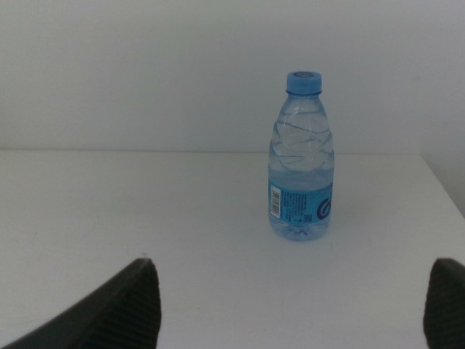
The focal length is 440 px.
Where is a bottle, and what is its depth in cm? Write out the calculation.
Location: (301, 163)
Edges: (301, 72), (301, 239)
Size in pixels = 239 − 72 = 167 px
Actual size ≈ 16.5 cm
Distance = focal length × actual size ÷ size in pixels = 440 × 16.5 ÷ 167 = 43.5 cm
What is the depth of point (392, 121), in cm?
62.8
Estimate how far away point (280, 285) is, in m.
0.387
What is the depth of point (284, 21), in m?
0.568
